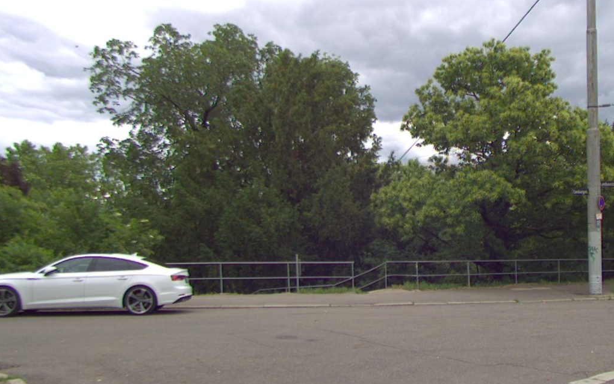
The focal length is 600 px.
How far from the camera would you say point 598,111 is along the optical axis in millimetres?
18359

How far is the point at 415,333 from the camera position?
32.1 feet

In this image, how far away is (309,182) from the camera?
26409mm

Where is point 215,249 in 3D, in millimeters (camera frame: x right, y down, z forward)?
(-3719, 2303, 25255)

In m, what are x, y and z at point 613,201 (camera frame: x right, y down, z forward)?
(12.01, 0.31, 22.14)

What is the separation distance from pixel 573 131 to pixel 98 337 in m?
16.1

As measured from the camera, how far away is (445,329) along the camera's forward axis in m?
10.1

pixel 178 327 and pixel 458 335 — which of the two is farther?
pixel 178 327

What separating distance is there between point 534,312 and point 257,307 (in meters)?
6.89

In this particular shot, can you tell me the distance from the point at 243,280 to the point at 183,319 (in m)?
10.9

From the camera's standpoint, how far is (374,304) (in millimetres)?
16400

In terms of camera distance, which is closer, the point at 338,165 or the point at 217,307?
the point at 217,307

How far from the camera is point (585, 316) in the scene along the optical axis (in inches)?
452

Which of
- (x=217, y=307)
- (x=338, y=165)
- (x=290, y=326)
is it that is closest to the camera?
(x=290, y=326)

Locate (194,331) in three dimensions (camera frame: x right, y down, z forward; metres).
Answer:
(-1.94, 2.36, 10.66)

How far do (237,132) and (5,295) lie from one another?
49.5 feet

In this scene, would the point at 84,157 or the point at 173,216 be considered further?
the point at 84,157

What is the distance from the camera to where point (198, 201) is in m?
22.7

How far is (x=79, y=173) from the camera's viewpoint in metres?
66.4

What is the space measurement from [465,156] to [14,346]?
63.8 feet

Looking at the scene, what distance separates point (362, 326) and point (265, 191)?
12.0 meters

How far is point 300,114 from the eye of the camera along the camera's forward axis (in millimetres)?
25002

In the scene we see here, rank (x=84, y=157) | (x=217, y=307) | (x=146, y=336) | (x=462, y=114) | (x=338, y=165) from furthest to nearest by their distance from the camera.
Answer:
(x=84, y=157) → (x=338, y=165) → (x=462, y=114) → (x=217, y=307) → (x=146, y=336)
